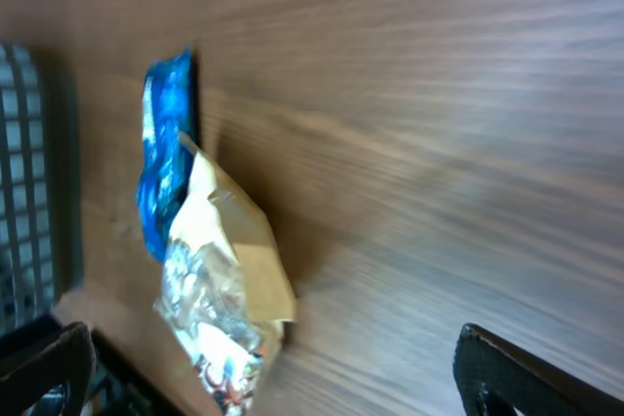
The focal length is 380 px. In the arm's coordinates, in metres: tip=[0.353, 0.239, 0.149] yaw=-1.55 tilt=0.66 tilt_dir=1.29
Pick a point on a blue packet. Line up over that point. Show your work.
Blue packet: at (168, 97)
Spot straight below the gripper: (434, 214)
Gap right in the image ≈ -0.208 m
Gap up in the image ≈ 0.069 m
Image right, in the arm's axes = (cos(yaw), sin(yaw)) = (cos(-1.55), sin(-1.55)) = (0.021, -1.000)
Image up, in the arm's axes = (-sin(yaw), cos(yaw)) = (1.000, 0.021)
Move = gap right · image right + gap up · image up = -0.208 · (0.021, -1.000) + 0.069 · (1.000, 0.021) = (0.065, 0.209) m
Target = tip + move = (0.353, 0.239) + (0.065, 0.209) = (0.418, 0.448) m
Length of the move = √(0.065² + 0.209²) = 0.219 m
Lined up before the move (within 0.02 m)? 0.219 ≥ 0.02, so no
